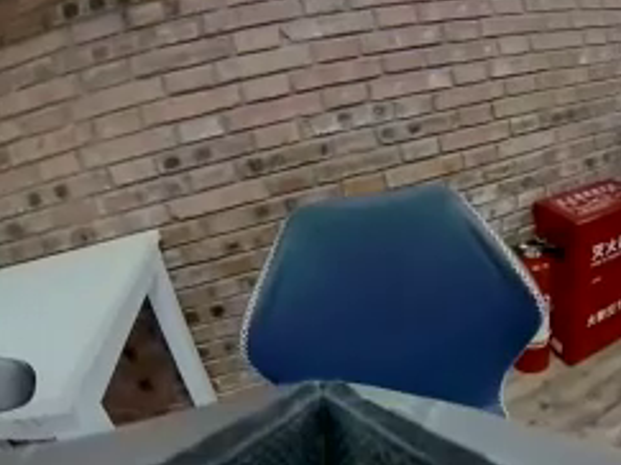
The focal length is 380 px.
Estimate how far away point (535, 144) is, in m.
1.086
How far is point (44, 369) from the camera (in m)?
0.394
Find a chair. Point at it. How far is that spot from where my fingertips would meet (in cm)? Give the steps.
Where the fingertips would meet: at (298, 380), depth: about 10.7 cm
Chair: at (397, 282), depth: about 57.8 cm
Forward = object depth - fingertip depth = 57.8 - 10.7 = 47.1 cm
Right of the fingertips: about 12.3 cm
Down from the fingertips: about 7.4 cm
Distance = sqrt(forward^2 + right^2 + down^2) = sqrt(47.1^2 + 12.3^2 + 7.4^2) = 49.2 cm
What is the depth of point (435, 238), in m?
0.572
